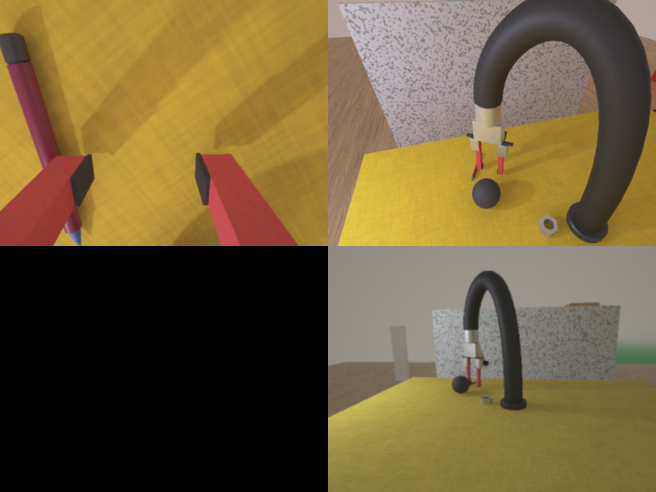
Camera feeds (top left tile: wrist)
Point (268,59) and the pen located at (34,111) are 10.3 cm apart.
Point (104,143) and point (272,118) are 8.2 cm apart.
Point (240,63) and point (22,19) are 9.3 cm apart.
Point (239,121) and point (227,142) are 1.2 cm apart.
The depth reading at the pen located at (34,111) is 8.3 cm.
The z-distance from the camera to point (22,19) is 8.0 cm.
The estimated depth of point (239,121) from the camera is 9.9 cm.
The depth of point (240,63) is 9.0 cm.
